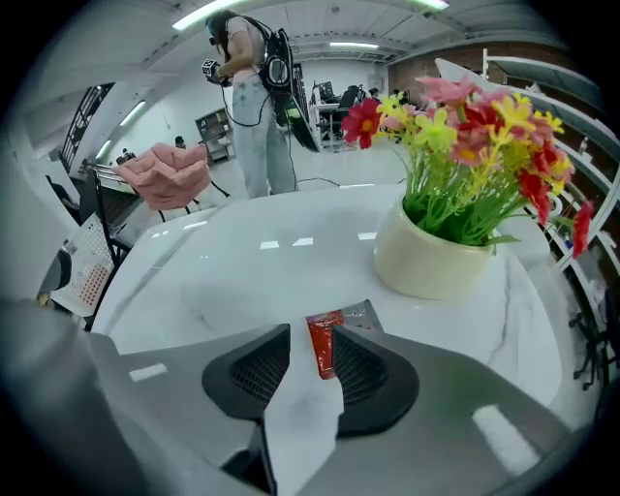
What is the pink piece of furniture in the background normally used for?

It is normally used for sitting.

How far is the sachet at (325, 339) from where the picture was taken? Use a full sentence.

The sachet at (325, 339) sits 12.0 cm from the camera.

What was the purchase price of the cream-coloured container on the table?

The price of the container cannot be determined from the photo.

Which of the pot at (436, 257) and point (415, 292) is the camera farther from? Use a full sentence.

Of the pot at (436, 257) and point (415, 292), the more remote from the camera is point (415, 292).

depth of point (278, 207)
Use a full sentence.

The distance from the camera to point (278, 207) is 28.9 cm.

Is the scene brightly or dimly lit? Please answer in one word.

Brightly

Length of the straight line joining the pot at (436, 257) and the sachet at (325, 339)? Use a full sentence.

The actual distance between the pot at (436, 257) and the sachet at (325, 339) is close to 11.8 cm.

